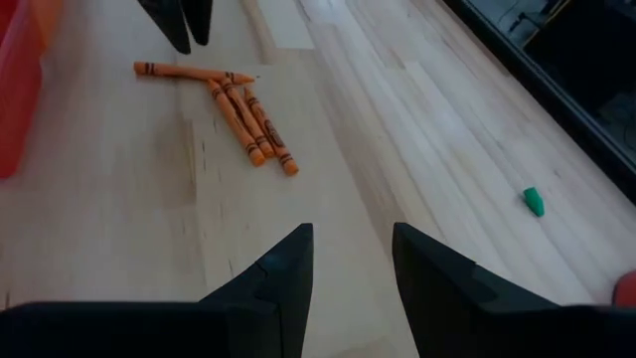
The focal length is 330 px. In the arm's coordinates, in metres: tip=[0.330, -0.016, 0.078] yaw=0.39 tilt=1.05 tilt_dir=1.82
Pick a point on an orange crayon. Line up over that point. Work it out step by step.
Orange crayon: pixel (241, 108)
Going straight down, the gripper lands at: (301, 313)
Error right in the image ~ -0.054 m
Error up in the image ~ 0.144 m
Image right, in the arm's axes = (cos(yaw), sin(yaw)) = (cos(0.39), sin(0.39)) = (0.925, 0.380)
Image up, in the arm's axes = (-sin(yaw), cos(yaw)) = (-0.380, 0.925)
Move = error right * image right + error up * image up = -0.054 * (0.925, 0.380) + 0.144 * (-0.380, 0.925) = (-0.105, 0.113) m
New position = tip + move = (0.330, -0.016) + (-0.105, 0.113) = (0.225, 0.097) m
Distance to move = sqrt((-0.105)**2 + 0.113**2) = 0.154 m
Lined up before the move (within 0.02 m)? 0.154 >= 0.02, so no
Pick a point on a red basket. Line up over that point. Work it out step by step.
Red basket: pixel (21, 45)
Going straight down, the gripper lands at: (301, 313)
Error right in the image ~ -0.176 m
Error up in the image ~ 0.120 m
Image right, in the arm's axes = (cos(yaw), sin(yaw)) = (cos(0.39), sin(0.39)) = (0.925, 0.380)
Image up, in the arm's axes = (-sin(yaw), cos(yaw)) = (-0.380, 0.925)
Move = error right * image right + error up * image up = -0.176 * (0.925, 0.380) + 0.120 * (-0.380, 0.925) = (-0.208, 0.044) m
New position = tip + move = (0.330, -0.016) + (-0.208, 0.044) = (0.122, 0.028) m
Distance to move = sqrt((-0.208)**2 + 0.044**2) = 0.213 m
Lined up before the move (within 0.02 m)? 0.213 >= 0.02, so no
